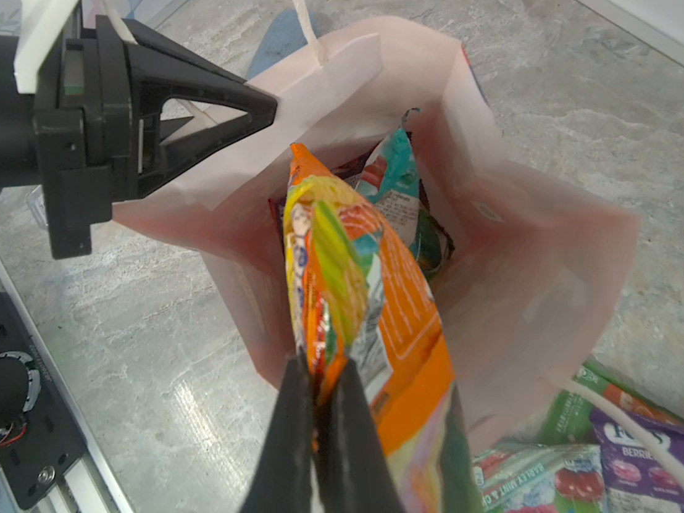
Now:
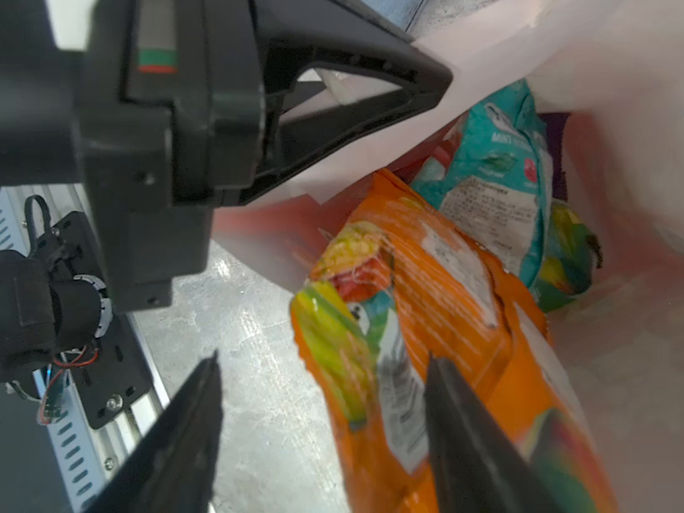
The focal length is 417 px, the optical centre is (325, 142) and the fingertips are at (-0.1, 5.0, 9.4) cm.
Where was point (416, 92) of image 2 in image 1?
[253, 114]
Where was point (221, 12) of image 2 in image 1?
[109, 67]
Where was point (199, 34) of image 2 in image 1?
[96, 78]
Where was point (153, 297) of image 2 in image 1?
[79, 241]
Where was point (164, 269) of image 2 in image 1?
[87, 215]
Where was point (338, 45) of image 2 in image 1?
[187, 84]
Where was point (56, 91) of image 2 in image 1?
[18, 120]
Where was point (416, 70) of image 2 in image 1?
[248, 99]
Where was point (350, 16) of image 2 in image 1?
[197, 69]
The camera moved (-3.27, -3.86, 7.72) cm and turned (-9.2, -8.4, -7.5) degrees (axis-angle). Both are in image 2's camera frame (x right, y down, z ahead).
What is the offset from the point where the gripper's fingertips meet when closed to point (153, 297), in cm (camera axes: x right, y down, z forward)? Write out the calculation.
Same point in image 1: (79, 241)
Lens distortion: small
With the camera's turn undone = (79, 241) rotated by (9.2, 8.4, 7.5) degrees = (153, 142)
Parallax in y = 142 − 297 = -155 px
Pixels from centre = 142 − 142 = 0 px
Depth = (focal length × move down − pixels from centre × move ahead) ÷ parallax = (417 × (-3.86) − 0 × 7.72) ÷ (-155) = (-1609.62 − 0) ÷ (-155) = -1609.62 ÷ (-155) = 10.4 cm
Right of the camera ≈ -4.3 cm
Down from the camera ≈ 3.6 cm
From the fingertips = (right, down, depth) − fingertips = (-4.3, 3.6, 10.4) − (-0.1, 5.0, 9.4) = (-4.2, -1.4, 1.0) cm
If I closed now, would that point be between the fingertips? no
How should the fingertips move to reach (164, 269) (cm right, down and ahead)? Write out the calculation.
Same point in image 1: (87, 215)
Lens distortion: small
With the camera's turn undone = (87, 215) rotated by (9.2, 8.4, 7.5) degrees = (161, 119)
Parallax in y = 119 − 269 = -150 px
Pixels from centre = 119 − 142 = -23 px
Depth = (focal length × move down − pixels from centre × move ahead) ÷ parallax = (417 × (-3.86) − (-23) × 7.72) ÷ (-150) = (-1609.62 − (-177.56)) ÷ (-150) = -1432.06 ÷ (-150) = 9.5 cm
Right of the camera ≈ -3.7 cm
Down from the camera ≈ 2.7 cm
From the fingertips = (right, down, depth) − fingertips = (-3.7, 2.7, 9.5) − (-0.1, 5.0, 9.4) = (-3.6, -2.3, 0.1) cm
If I closed now, would that point be between the fingertips? no
